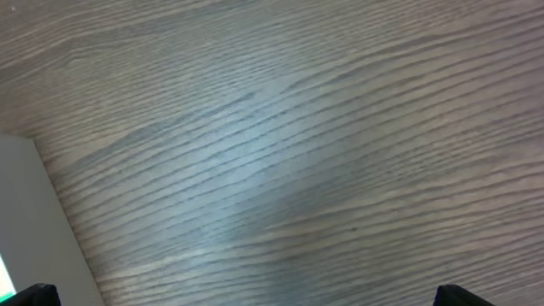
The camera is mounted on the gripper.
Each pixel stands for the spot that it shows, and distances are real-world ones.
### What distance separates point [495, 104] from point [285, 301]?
Approximately 251mm.

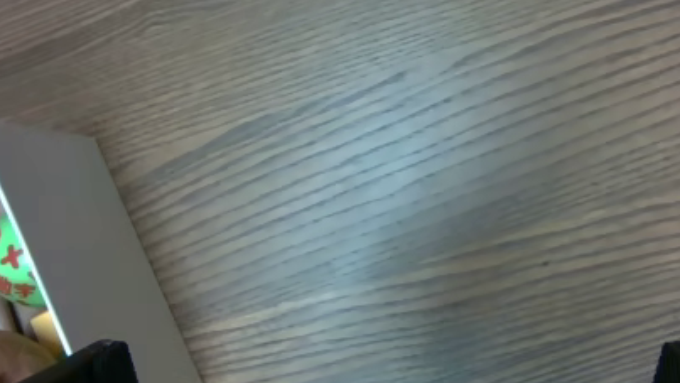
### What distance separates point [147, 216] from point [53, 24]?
Approximately 148mm.

